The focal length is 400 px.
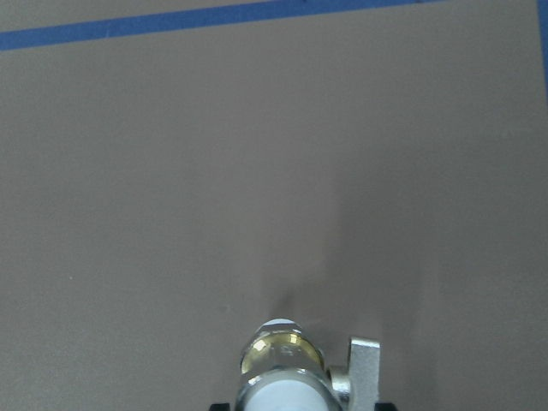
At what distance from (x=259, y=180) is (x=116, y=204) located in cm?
8.2

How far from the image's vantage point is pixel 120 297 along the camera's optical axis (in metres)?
0.22

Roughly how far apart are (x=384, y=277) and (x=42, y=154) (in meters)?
0.20

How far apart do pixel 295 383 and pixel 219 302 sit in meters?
0.09

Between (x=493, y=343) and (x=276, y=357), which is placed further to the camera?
(x=493, y=343)

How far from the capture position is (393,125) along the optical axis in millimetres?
223

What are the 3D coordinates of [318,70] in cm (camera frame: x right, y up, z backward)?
(2.5, 7.6, -22.1)

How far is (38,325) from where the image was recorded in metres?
0.22

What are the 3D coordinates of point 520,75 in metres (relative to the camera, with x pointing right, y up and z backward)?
(0.138, 0.074, -0.223)

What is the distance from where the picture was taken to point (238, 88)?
0.726ft

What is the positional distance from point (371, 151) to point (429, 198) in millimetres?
42

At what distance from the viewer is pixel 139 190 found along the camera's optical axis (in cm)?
22.2

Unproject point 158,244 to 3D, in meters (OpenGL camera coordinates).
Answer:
(-0.065, -0.021, -0.223)

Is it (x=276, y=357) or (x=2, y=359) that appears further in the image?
(x=2, y=359)

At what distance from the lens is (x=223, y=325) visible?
0.738 feet

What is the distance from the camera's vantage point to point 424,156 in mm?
223

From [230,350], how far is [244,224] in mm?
72

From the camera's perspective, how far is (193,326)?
0.23 meters

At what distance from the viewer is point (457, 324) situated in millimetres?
225

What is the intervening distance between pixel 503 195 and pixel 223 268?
16.3cm
